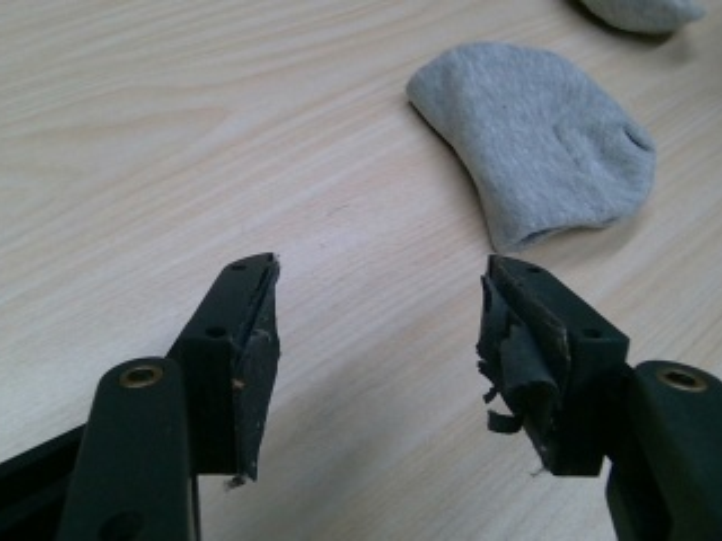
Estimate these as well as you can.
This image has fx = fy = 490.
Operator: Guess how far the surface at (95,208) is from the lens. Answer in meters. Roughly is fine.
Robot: ~0.15 meters
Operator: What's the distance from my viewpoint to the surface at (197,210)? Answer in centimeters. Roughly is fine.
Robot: ~15 centimeters
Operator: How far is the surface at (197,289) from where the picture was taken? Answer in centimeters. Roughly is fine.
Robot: ~14 centimeters
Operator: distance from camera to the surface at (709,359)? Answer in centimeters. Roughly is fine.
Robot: ~15 centimeters
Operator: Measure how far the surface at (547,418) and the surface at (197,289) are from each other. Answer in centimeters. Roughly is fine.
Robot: ~10 centimeters
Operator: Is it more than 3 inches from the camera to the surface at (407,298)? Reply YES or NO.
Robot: YES
